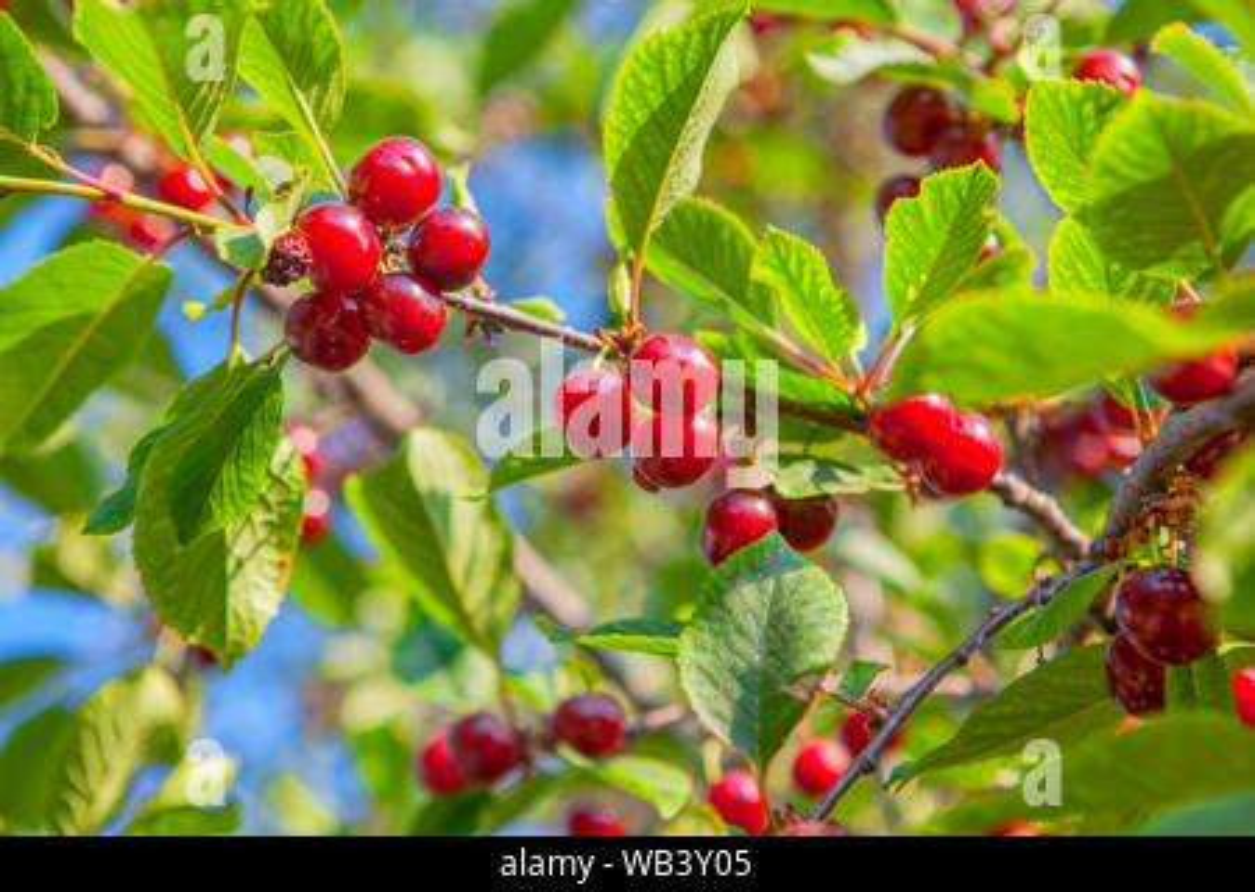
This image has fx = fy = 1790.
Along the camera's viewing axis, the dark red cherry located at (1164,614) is 10.9 inches out.
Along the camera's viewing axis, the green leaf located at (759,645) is 12.3 inches out.
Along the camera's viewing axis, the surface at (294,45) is 12.2 inches out.
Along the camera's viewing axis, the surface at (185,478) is 12.3 inches out.
